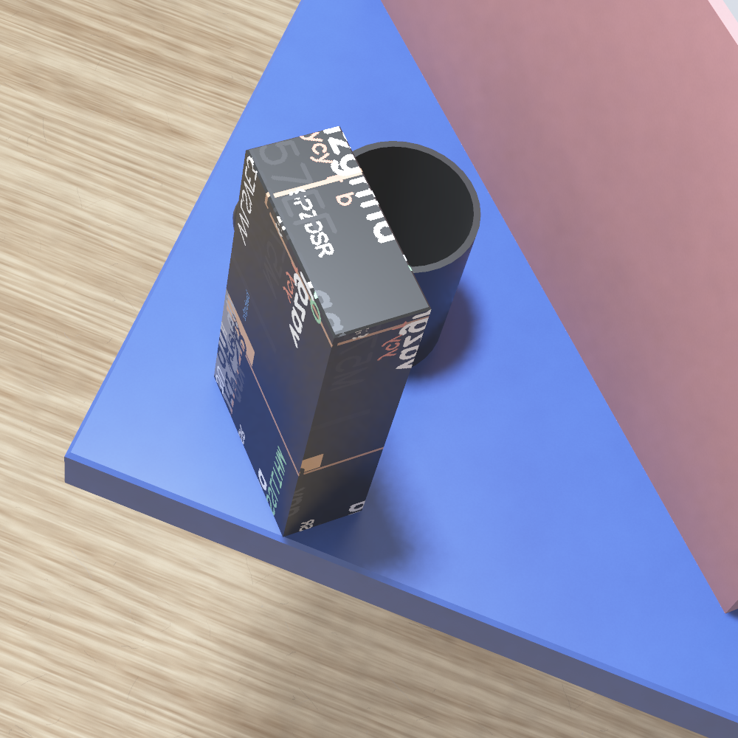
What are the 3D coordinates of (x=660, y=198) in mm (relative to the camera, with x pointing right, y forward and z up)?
(117, 675, 68)

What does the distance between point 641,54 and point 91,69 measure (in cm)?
143.0

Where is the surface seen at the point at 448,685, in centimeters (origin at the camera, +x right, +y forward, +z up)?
(7.9, 169.0, -31.7)

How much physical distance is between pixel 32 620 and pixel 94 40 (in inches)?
28.92

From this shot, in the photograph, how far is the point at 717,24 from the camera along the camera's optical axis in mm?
603

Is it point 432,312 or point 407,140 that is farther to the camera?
point 407,140

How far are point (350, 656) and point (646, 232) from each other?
1061 mm

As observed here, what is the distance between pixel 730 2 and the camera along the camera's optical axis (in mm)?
791

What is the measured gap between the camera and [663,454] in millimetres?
738

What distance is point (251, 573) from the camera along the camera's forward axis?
5.634 ft

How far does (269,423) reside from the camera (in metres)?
0.684

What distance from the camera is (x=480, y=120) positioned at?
0.807 m

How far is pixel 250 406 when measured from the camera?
70.4cm

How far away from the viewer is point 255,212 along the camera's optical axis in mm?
616

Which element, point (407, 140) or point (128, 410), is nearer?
point (128, 410)

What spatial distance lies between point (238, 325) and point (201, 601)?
1046 mm

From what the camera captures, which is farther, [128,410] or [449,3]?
[449,3]
